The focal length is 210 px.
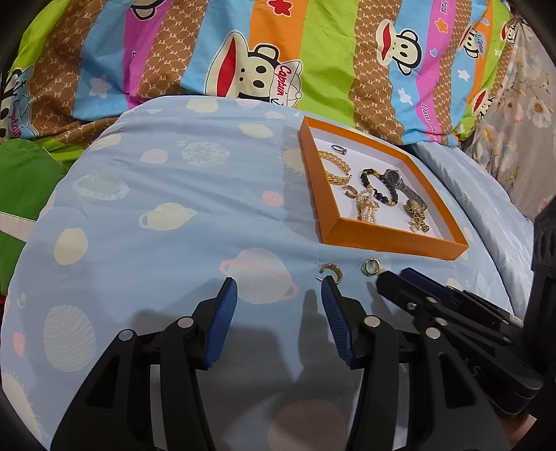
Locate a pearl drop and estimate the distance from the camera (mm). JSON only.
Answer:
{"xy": [370, 267], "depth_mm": 163}

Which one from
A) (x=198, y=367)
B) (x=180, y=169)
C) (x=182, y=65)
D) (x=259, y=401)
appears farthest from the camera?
(x=182, y=65)

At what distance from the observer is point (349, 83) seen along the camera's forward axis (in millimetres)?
423

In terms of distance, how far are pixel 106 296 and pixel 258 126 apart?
27.1cm

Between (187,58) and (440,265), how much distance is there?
580mm

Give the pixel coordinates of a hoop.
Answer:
(332, 271)

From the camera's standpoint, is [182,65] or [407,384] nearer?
[407,384]

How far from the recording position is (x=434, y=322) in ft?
0.250

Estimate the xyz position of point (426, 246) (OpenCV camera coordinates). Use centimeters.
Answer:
(14.9, 2.1, 17.6)

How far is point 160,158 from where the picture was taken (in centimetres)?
18.5

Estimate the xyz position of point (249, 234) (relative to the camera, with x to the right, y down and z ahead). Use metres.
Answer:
(-0.021, 0.007, 0.156)

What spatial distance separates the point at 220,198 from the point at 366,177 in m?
0.186

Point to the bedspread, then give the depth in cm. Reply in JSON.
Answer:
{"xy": [174, 194], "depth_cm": 16.1}

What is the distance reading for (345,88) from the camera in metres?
0.433

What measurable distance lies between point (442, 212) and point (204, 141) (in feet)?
1.078

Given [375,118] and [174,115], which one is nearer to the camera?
[174,115]

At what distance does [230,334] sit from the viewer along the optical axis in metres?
0.107

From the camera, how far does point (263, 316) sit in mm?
120

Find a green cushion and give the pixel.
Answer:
(21,180)

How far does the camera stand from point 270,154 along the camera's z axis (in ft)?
0.776

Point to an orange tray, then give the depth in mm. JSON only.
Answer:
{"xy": [389, 239], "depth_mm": 164}

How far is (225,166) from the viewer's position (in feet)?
0.660
